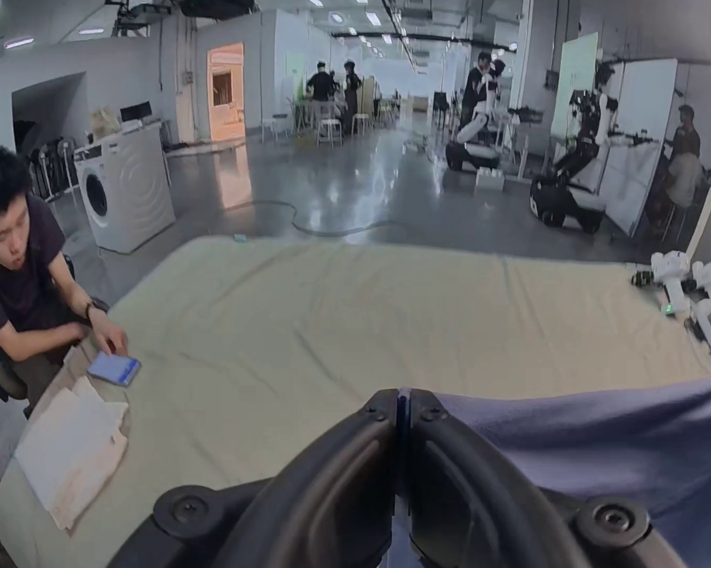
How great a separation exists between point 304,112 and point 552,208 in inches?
210.58

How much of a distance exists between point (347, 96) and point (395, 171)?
115.04 inches

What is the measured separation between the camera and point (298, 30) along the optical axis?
512.9cm

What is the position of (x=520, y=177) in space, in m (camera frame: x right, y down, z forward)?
(1.996, -1.319, 3.113)

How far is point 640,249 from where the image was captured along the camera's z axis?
185.9 centimetres

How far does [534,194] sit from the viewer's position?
2.273 m

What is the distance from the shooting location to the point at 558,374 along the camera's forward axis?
0.480 meters

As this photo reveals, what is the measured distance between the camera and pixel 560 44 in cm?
322.5

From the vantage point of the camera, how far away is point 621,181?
6.705 ft

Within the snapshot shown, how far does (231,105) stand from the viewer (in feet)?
19.134

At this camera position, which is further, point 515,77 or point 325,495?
point 515,77

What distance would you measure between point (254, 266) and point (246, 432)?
0.504 m

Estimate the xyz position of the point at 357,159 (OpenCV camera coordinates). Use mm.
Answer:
(-14, -1759, 4002)

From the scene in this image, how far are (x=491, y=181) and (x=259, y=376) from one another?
326.1 centimetres

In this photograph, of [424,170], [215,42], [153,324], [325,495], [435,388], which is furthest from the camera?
[215,42]

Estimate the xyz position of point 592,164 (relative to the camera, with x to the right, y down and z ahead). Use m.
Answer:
(2.826, -1.464, 2.627)

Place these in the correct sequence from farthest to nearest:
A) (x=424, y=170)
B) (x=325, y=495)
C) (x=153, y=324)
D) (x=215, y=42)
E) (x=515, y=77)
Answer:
(x=215, y=42), (x=515, y=77), (x=424, y=170), (x=153, y=324), (x=325, y=495)

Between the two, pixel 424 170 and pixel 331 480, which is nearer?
pixel 331 480

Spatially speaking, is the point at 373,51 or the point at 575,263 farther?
the point at 373,51

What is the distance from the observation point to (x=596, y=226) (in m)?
2.028

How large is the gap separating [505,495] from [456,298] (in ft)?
2.229

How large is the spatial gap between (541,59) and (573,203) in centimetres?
390.6

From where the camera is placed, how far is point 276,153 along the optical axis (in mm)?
4474
